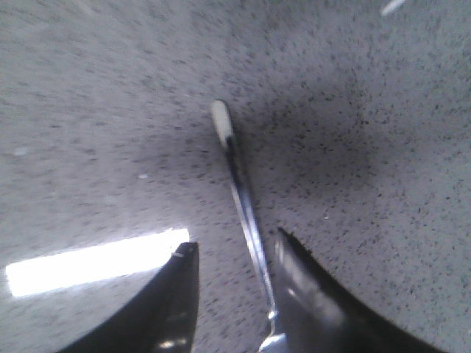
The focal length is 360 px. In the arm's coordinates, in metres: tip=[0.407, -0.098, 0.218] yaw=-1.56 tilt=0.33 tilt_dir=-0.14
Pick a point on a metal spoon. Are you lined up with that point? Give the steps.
Metal spoon: pixel (221, 114)
Spot straight below the gripper: (232, 215)
Offset right in the picture ≈ -0.005 m
Offset up in the picture ≈ 0.062 m
Picture right, in the arm's axes = (cos(yaw), sin(yaw)) = (cos(-1.56), sin(-1.56)) = (0.011, -1.000)
Picture up, in the arm's axes = (-sin(yaw), cos(yaw)) = (1.000, 0.011)
Move = offset right × picture right + offset up × picture up = -0.005 × (0.011, -1.000) + 0.062 × (1.000, 0.011) = (0.062, 0.006) m
Goal = tip + move = (0.407, -0.098) + (0.062, 0.006) = (0.469, -0.092) m
Length of the move = √(0.062² + 0.006²) = 0.062 m
Lined up (within 0.02 m)? 0.062 ≥ 0.02, so no
